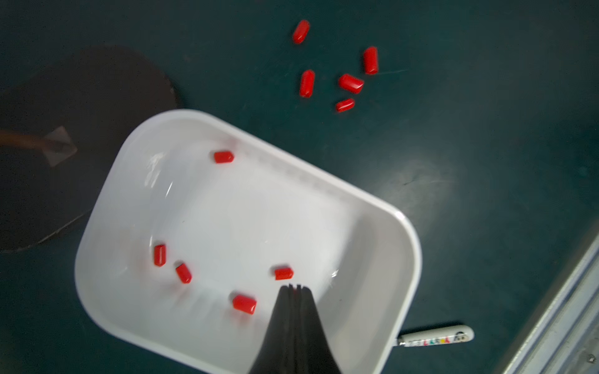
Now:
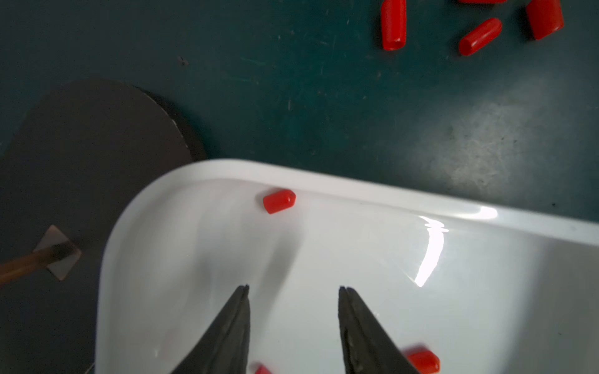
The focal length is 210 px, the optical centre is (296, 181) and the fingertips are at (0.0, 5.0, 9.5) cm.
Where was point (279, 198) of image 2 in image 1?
[224, 155]
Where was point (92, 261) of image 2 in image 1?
[83, 161]
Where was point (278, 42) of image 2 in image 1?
[246, 71]
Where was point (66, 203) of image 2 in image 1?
[78, 116]
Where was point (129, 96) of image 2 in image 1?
[148, 66]
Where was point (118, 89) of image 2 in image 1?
[141, 60]
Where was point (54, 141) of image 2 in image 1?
[82, 75]
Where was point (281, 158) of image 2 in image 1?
[237, 126]
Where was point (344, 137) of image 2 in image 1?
[270, 132]
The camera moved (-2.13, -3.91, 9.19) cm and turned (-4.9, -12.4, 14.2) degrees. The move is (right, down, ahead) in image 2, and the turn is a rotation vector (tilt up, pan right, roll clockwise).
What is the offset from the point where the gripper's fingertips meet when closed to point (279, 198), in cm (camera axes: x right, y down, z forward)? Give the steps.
Same point in image 1: (224, 155)
Lens distortion: small
With the camera's turn undone = (224, 155) rotated by (4.9, 12.4, -14.2) degrees = (265, 151)
Parallax in y = 151 − 198 = -47 px
Pixels from centre = 151 − 181 = -30 px
Depth = (focal length × move down − pixels from centre × move ahead) ÷ parallax = (210 × (-3.91) − (-30) × 9.19) ÷ (-47) = (-821.1 − (-275.7)) ÷ (-47) = -545.4 ÷ (-47) = 11.6 cm
Right of the camera = (x − centre x) × depth ÷ focal length = (279 − 296) × 11.6 ÷ 210 = -0.9 cm
Down from the camera = (y − centre y) × depth ÷ focal length = (198 − 181) × 11.6 ÷ 210 = 0.9 cm
From the fingertips = (right, down, depth) − fingertips = (-0.9, 0.9, 11.6) − (0.0, 5.0, 9.5) = (-0.9, -4.1, 2.1) cm
Between the fingers? no
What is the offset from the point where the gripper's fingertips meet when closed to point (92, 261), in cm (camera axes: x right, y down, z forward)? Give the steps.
Same point in image 1: (83, 161)
Lens distortion: small, but non-square pixels can throw off triangulation
Depth by eye ≈ 12.2 cm
Right of the camera ≈ -11.9 cm
Down from the camera ≈ 4.3 cm
From the fingertips = (right, down, depth) − fingertips = (-11.9, 4.3, 12.2) − (0.0, 5.0, 9.5) = (-11.9, -0.7, 2.7) cm
Between the fingers? no
